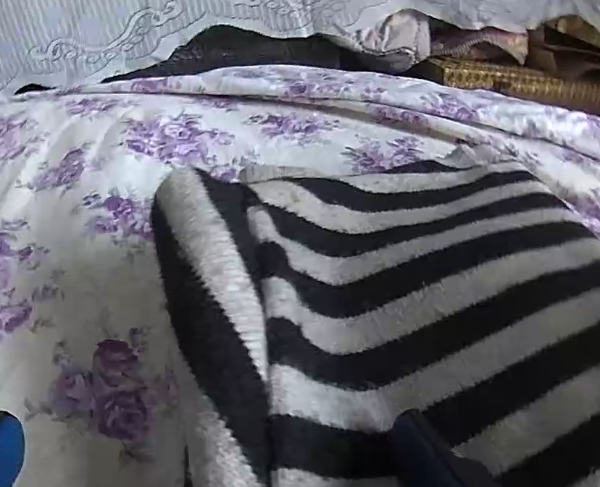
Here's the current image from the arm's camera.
Prompt: Compared with point (371, 244), is point (570, 311) closer to the camera? Write 1 for yes and 0 for no.
Response: 1

Prompt: Compared with point (475, 191), is point (484, 420) closer to the camera? Write 1 for yes and 0 for no.
Response: 1

Prompt: Compared with point (127, 282), is point (430, 36) closer to the camera? Write 1 for yes and 0 for no.
Response: 0

Prompt: I want to know how far point (32, 229) is from the camera. Report lengths in cm.
Response: Roughly 20.8 centimeters from the viewpoint.

Prompt: In three-dimensional space, how far apart are point (371, 244) and point (475, 191)? Report lengths in cm.
Response: Roughly 7.2 centimeters in a straight line.

